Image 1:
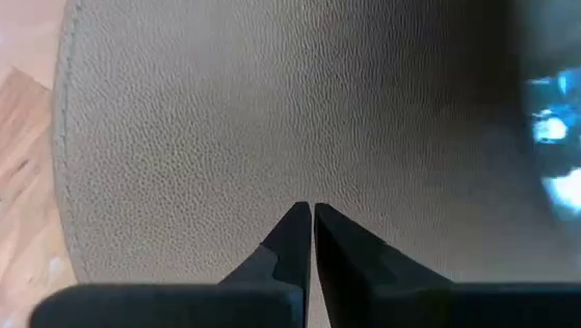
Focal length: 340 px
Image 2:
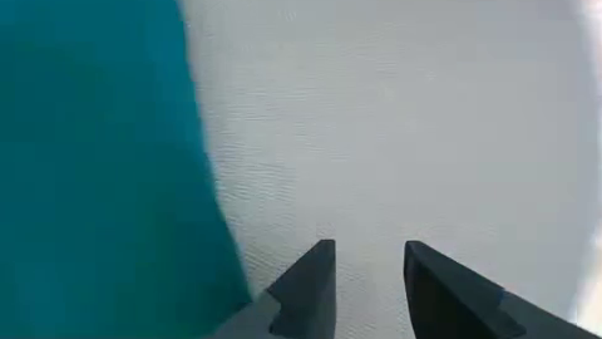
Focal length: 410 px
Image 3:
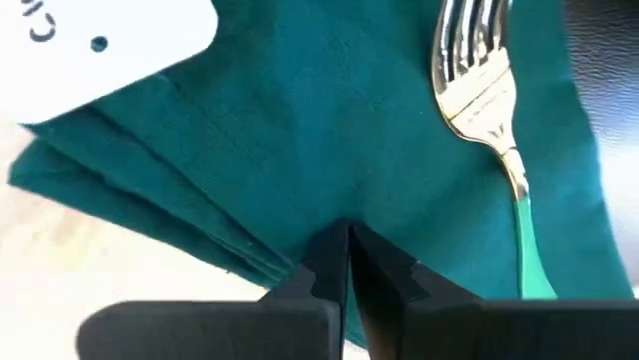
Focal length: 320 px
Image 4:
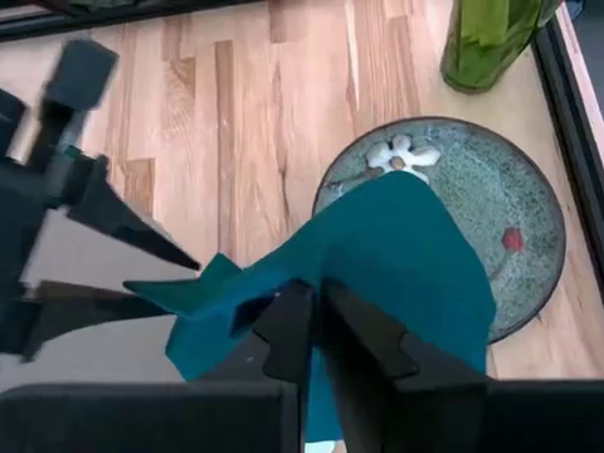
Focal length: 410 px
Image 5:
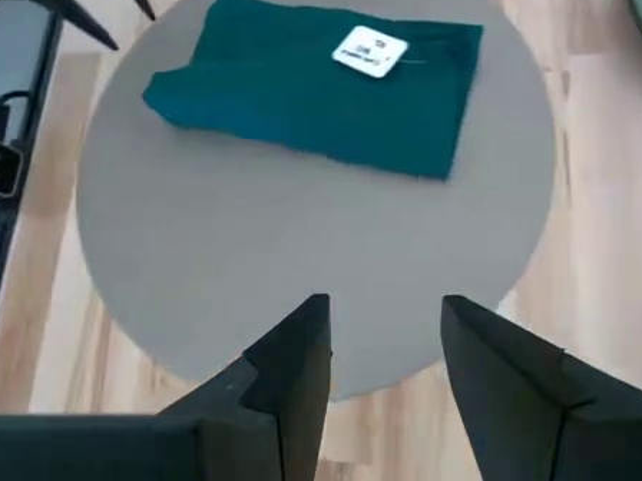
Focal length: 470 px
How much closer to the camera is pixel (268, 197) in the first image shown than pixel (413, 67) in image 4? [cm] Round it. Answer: 31
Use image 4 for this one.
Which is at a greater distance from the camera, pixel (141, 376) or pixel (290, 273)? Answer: pixel (141, 376)
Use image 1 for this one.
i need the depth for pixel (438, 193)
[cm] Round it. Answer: 15
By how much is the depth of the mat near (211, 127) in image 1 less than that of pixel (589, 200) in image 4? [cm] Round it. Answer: 24
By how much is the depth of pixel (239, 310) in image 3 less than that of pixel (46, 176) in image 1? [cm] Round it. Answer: 7
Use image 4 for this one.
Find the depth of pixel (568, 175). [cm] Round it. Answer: 39
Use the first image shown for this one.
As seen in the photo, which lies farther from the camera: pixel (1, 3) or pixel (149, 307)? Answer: pixel (1, 3)
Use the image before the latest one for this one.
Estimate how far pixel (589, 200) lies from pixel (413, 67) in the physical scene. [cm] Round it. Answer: 21
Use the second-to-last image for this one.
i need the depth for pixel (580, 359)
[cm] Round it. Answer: 34
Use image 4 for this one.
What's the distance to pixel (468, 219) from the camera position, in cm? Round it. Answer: 37
